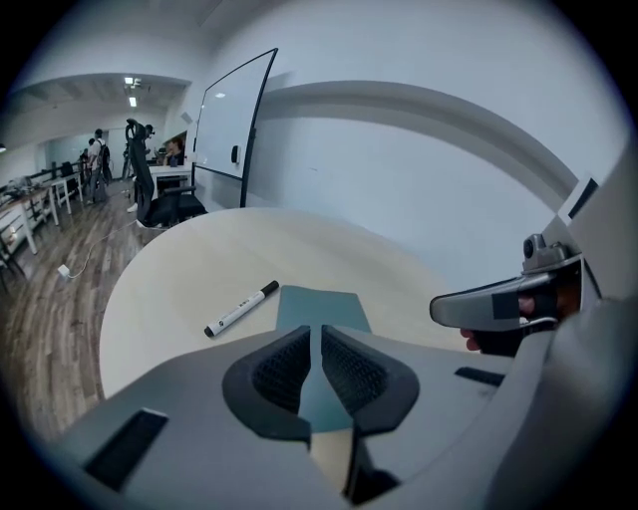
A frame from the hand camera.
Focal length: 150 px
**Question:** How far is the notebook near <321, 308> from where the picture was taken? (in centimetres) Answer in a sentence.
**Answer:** The depth of the notebook near <321, 308> is 26.1cm.

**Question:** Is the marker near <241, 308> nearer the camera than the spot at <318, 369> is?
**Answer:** nope

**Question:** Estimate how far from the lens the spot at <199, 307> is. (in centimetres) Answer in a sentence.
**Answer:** The spot at <199, 307> lies at roughly 19.5cm from the camera.

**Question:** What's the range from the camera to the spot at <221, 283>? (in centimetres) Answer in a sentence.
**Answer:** The spot at <221, 283> is at a depth of 25.1cm.

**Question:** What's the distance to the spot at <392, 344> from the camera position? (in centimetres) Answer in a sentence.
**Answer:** Seen from the camera, the spot at <392, 344> lies at a depth of 6.9cm.

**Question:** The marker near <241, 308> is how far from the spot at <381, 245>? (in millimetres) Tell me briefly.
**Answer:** Straight-line distance, the spot at <381, 245> to the marker near <241, 308>: 611mm.

